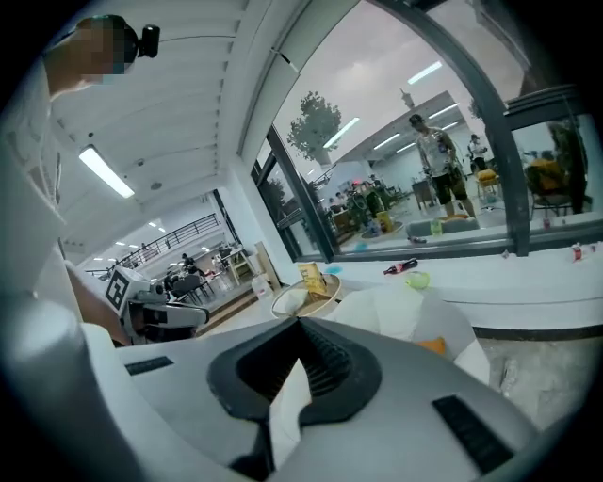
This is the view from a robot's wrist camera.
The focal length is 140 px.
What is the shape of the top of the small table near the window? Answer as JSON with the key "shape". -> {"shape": "round"}
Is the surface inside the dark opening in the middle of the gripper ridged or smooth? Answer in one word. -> Ridged
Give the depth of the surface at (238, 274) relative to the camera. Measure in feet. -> 11.9 ft
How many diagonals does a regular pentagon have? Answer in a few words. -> Five diagonals
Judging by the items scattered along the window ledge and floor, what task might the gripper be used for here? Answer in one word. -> Tidying
